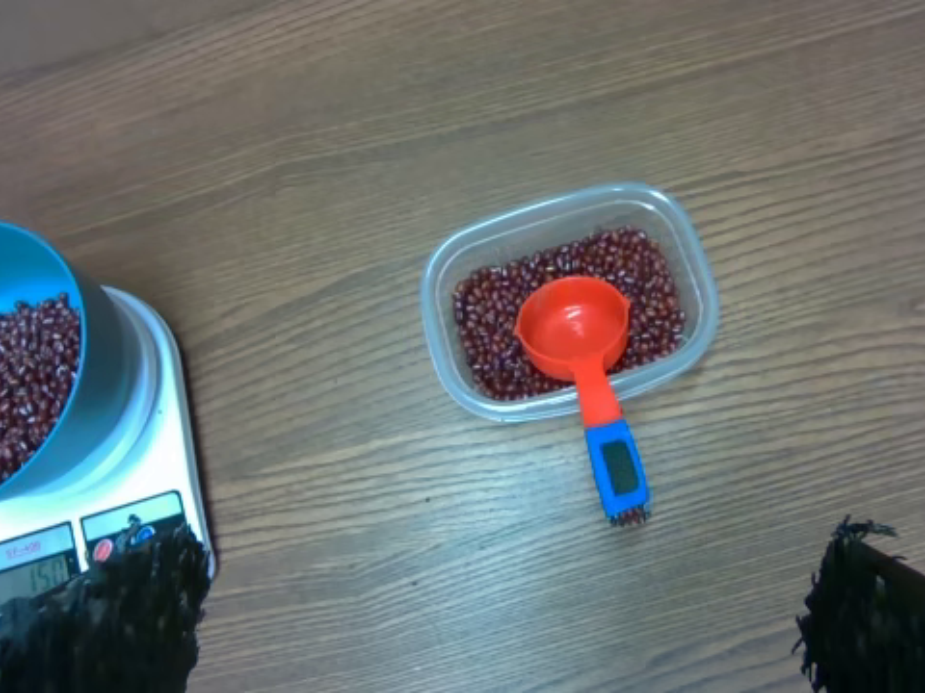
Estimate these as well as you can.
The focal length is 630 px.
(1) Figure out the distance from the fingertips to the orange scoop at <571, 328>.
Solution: That's about 0.294 m.
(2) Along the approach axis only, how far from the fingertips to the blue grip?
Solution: 0.187 m from the fingertips.
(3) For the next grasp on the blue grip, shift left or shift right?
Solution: I'm going with right.
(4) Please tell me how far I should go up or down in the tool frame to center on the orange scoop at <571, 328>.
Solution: Move the gripper 0.079 m down.
